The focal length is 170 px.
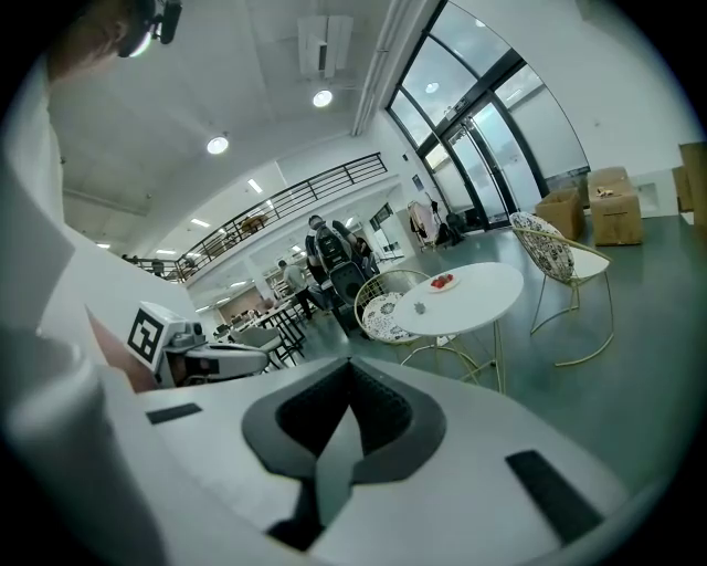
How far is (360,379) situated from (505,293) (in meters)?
0.525

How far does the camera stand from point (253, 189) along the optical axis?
4.534 m

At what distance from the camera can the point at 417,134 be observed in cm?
361.0

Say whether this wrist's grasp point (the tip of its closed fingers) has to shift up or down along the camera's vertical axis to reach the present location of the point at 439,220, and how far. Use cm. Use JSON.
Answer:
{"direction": "up", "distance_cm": 169.7}

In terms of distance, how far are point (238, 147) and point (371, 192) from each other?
419.1cm

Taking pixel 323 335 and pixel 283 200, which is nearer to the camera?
pixel 323 335

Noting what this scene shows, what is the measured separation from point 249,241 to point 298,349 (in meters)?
3.763

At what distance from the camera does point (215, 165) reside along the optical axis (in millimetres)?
3268

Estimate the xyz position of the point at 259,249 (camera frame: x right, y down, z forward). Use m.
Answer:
(-2.832, -0.939, 4.600)

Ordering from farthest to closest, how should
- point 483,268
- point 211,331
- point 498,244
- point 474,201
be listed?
point 211,331 → point 474,201 → point 498,244 → point 483,268

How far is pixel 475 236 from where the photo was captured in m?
3.605

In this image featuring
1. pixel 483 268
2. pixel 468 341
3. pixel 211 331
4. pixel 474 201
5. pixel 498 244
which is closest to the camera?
pixel 483 268

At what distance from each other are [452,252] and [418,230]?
5.179ft

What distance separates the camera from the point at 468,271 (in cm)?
65.4

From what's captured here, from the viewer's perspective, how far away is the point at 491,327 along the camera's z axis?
1058 mm

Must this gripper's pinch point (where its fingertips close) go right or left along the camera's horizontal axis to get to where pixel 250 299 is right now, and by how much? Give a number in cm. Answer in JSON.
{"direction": "left", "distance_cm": 328.6}

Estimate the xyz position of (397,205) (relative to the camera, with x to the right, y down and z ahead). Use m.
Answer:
(1.545, -2.633, 5.427)

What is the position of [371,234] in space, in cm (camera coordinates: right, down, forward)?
(67.3, -162.7, 581.1)

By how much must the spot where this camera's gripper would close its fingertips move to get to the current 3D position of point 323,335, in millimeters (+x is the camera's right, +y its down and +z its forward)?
(-518, 920, 2724)

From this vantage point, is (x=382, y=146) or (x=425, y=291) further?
(x=382, y=146)

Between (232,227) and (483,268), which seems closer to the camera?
(483,268)

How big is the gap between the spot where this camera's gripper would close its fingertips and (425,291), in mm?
689

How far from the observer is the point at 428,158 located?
3.849 meters

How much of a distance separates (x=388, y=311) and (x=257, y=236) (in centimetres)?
489.1

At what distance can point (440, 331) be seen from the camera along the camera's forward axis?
41.3 centimetres

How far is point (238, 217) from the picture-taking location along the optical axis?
4.501m

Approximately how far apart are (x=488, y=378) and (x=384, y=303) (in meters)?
0.793
